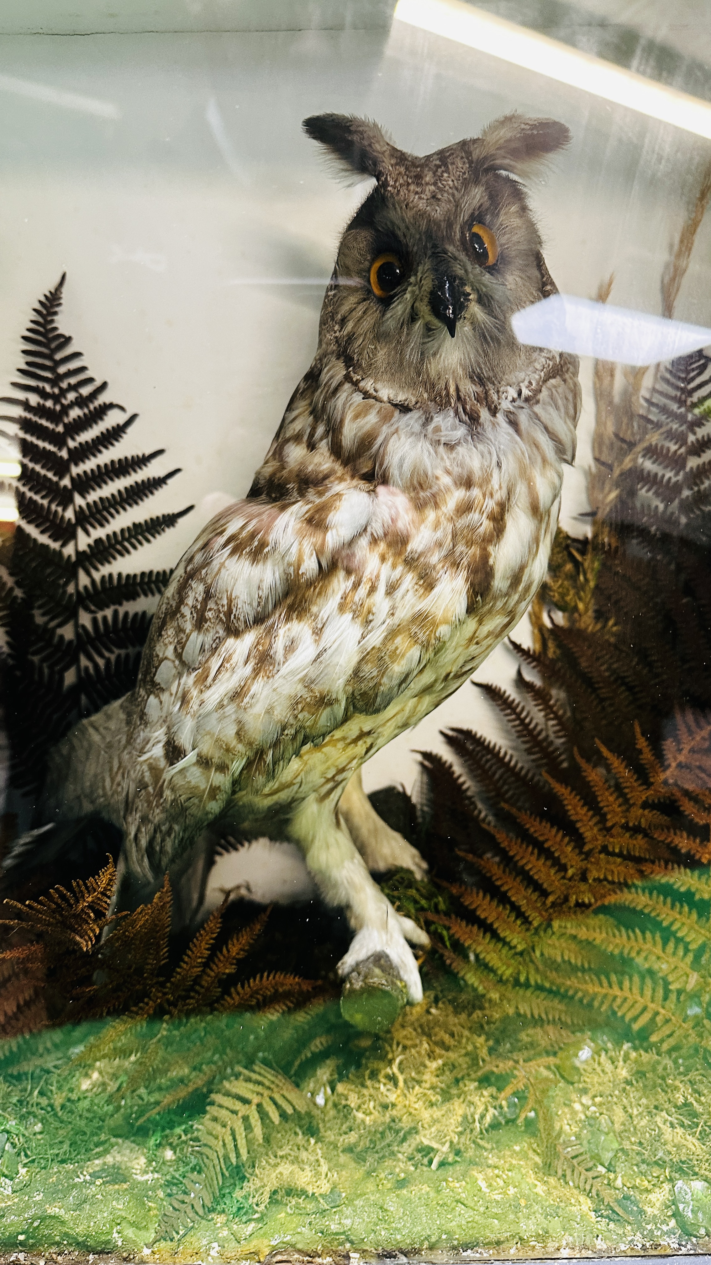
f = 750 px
Q: Estimate how far from the lens the taxidermy owl at pixel (x=354, y=544) is. I need it in centimetres.
A: approximately 44.3 centimetres
Q: Let me know the depth of the green fern frond at pixel (x=230, y=1137). I need it in centimetres.
A: approximately 45.5 centimetres
Q: What's the distance between the taxidermy owl at pixel (x=354, y=544) and the green fern frond at pixel (x=230, y=1137) (centimetres)?
A: approximately 36.8 centimetres
